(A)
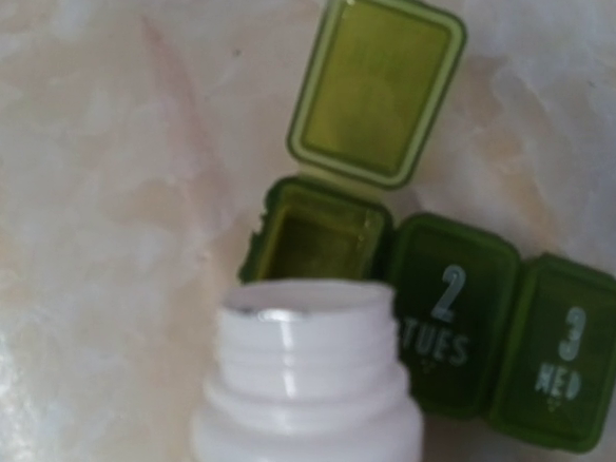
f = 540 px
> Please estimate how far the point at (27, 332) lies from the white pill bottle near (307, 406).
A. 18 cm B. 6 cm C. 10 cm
C. 10 cm
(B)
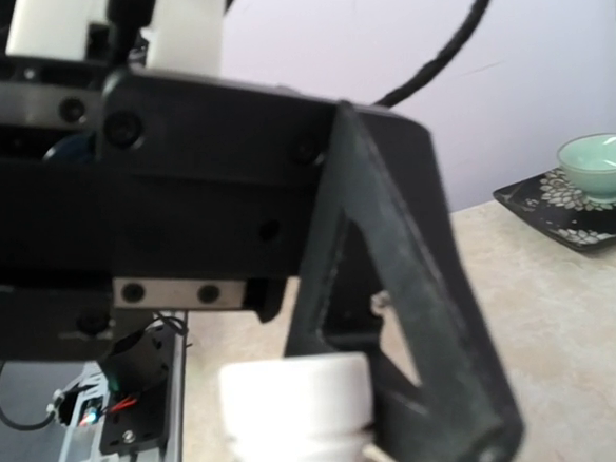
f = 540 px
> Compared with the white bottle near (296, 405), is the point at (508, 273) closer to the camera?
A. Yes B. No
B. No
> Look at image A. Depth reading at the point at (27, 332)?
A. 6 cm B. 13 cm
B. 13 cm
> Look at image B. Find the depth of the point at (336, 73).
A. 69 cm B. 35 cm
A. 69 cm
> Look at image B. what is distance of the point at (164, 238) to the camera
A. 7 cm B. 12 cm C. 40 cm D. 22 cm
B. 12 cm
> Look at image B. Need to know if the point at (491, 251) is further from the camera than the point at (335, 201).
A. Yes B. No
A. Yes
